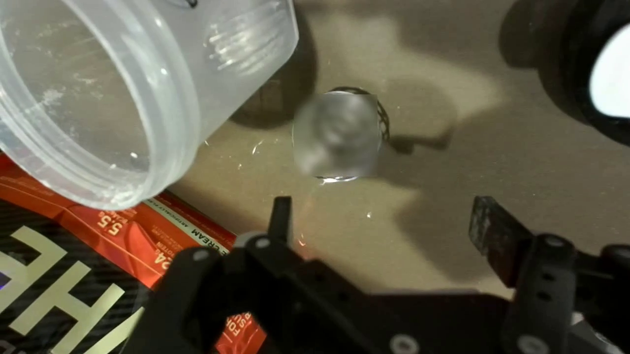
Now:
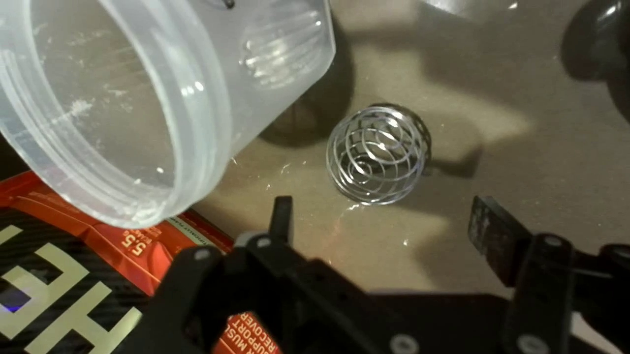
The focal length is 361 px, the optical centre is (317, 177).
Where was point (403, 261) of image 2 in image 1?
[371, 233]
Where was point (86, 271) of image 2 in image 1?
[64, 252]
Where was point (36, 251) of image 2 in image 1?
[12, 234]
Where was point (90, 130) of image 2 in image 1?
[63, 118]
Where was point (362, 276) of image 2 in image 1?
[330, 247]
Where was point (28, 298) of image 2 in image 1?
[8, 279]
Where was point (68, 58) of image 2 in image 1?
[37, 50]
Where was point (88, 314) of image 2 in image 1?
[69, 292]
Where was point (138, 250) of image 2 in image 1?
[114, 230]
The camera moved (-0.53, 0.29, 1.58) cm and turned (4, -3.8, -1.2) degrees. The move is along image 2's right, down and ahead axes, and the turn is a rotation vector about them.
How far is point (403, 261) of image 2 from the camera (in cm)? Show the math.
Same point in image 1: (371, 233)
Lens distortion: small
Corrected for the turn = (371, 233) rotated by (-4, 3.8, 1.2) degrees = (395, 261)
Parallax in x = 395 - 403 = -8 px, too small to triangulate
Depth ≈ 25.9 cm
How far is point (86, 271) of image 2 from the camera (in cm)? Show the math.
Same point in image 1: (64, 252)
Lens distortion: small
Corrected for the turn = (64, 252) rotated by (-4, 3.8, 1.2) degrees = (93, 270)
Parallax in x = 93 - 86 = 7 px, too small to triangulate
Depth ≈ 24.6 cm
